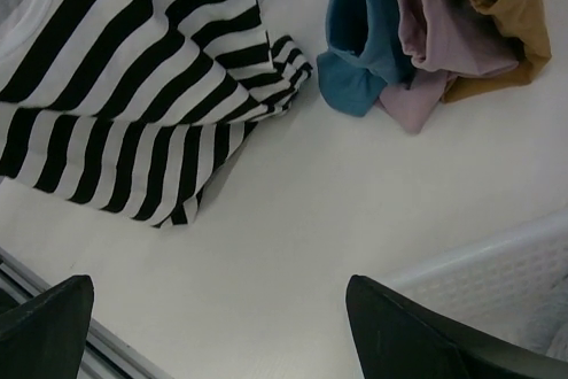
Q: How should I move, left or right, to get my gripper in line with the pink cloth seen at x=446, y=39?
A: Right.
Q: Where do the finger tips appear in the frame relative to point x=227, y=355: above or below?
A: Above.
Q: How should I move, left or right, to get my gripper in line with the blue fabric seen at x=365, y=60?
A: Right.
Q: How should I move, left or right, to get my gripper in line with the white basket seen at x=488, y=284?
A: Right.
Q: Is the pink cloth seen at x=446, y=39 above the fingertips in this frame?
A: Yes.
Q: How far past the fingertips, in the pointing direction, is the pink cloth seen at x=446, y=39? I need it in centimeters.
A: Roughly 26.8 cm.
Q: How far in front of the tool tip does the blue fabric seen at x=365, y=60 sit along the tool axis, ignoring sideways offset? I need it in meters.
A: Roughly 0.306 m.
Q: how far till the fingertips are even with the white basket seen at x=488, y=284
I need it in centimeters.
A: Roughly 10.3 cm.
